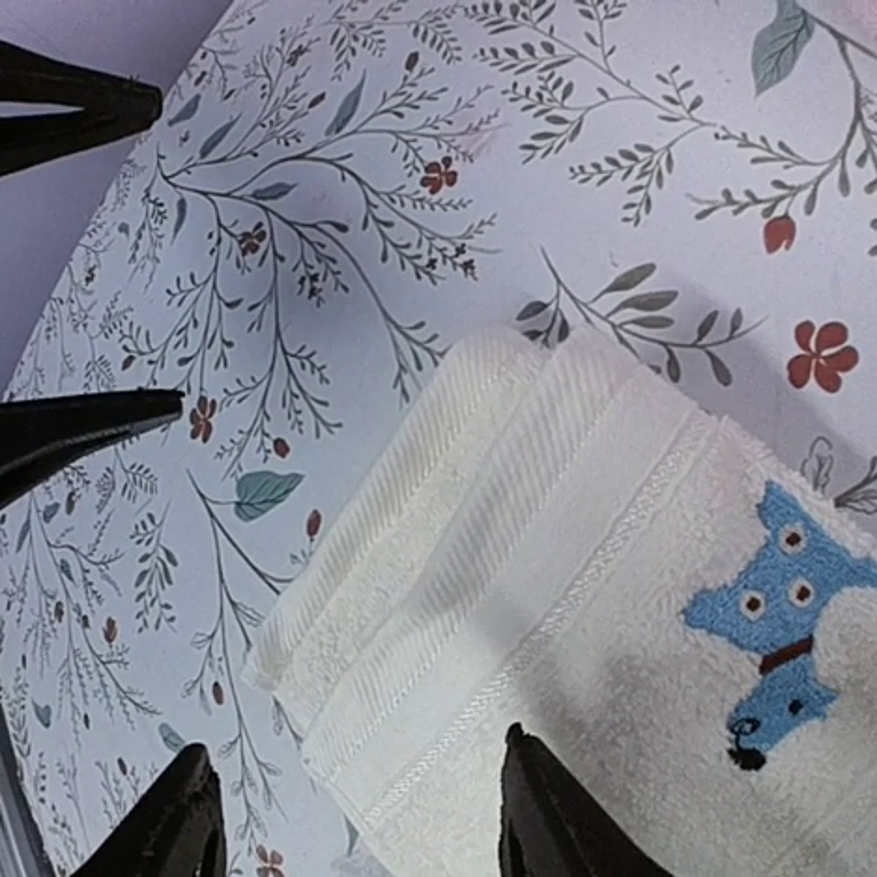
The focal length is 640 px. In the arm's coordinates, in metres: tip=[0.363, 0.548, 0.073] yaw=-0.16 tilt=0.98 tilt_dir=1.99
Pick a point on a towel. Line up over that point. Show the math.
Towel: at (571, 556)
Spot straight below the gripper: (482, 740)
Error right in the picture: about 0.025 m
Error up in the picture: about 0.036 m
Picture right, in the arm's axes = (cos(yaw), sin(yaw)) = (cos(-0.16), sin(-0.16)) = (0.987, -0.159)
Picture up, in the arm's axes = (-sin(yaw), cos(yaw)) = (0.159, 0.987)
Move = error right * picture right + error up * picture up = 0.025 * (0.987, -0.159) + 0.036 * (0.159, 0.987) = (0.030, 0.032) m
Target = tip + move = (0.363, 0.548) + (0.030, 0.032) = (0.393, 0.580) m
Distance to move = sqrt(0.030^2 + 0.032^2) = 0.044 m
Lined up to begin with (within 0.02 m)? 0.044 >= 0.02, so no
